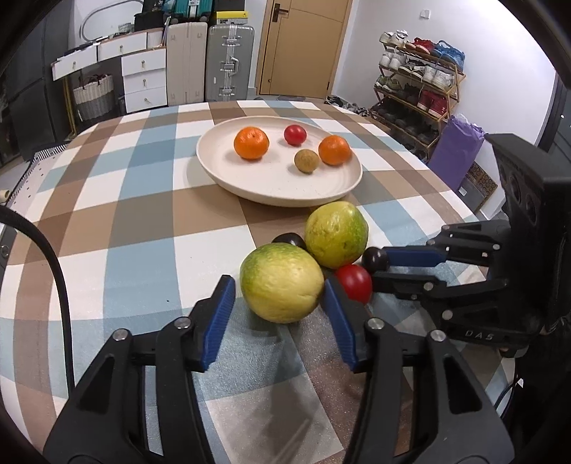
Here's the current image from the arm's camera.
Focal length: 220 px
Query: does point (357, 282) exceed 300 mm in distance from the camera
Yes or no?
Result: No.
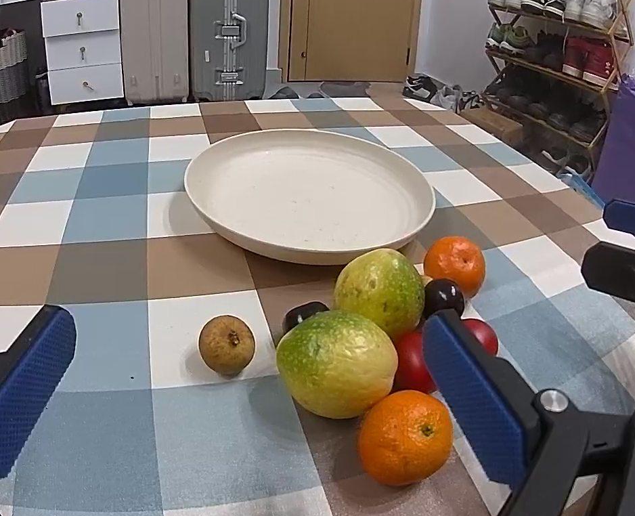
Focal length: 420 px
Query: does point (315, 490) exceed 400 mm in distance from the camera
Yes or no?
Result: No.
